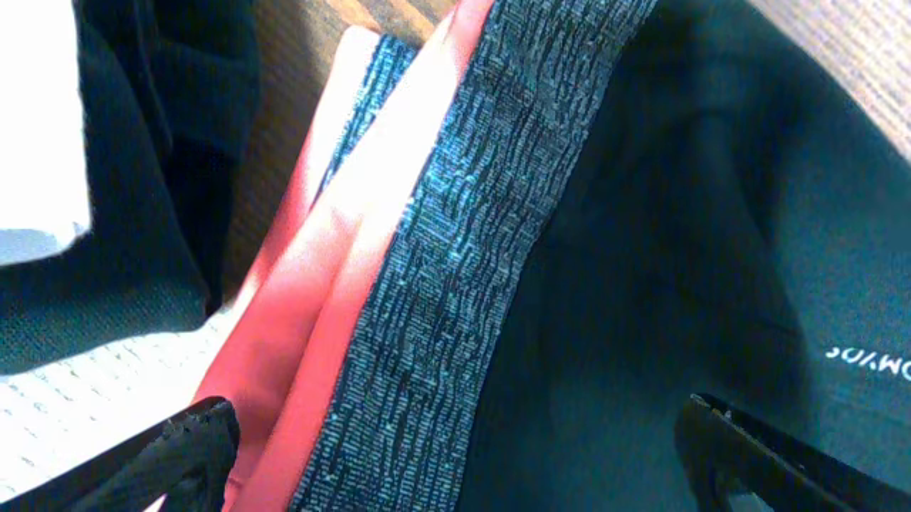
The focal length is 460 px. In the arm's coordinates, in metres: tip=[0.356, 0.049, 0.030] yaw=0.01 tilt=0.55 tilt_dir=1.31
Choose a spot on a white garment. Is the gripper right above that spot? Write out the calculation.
White garment: pixel (46, 211)
Going straight down, the gripper lands at: (433, 382)
Error right in the image ≈ -0.057 m
Error up in the image ≈ 0.037 m
Image right, in the arm's axes = (cos(yaw), sin(yaw)) = (cos(0.01), sin(0.01)) = (1.000, 0.010)
Image up, in the arm's axes = (-sin(yaw), cos(yaw)) = (-0.010, 1.000)
Move = error right · image right + error up · image up = -0.057 · (1.000, 0.010) + 0.037 · (-0.010, 1.000) = (-0.057, 0.036) m
Goal = tip + move = (0.356, 0.049) + (-0.057, 0.036) = (0.299, 0.085) m
Distance to move = √((-0.057)² + 0.036²) = 0.067 m
Lined up (within 0.02 m)? 0.067 ≥ 0.02, so no
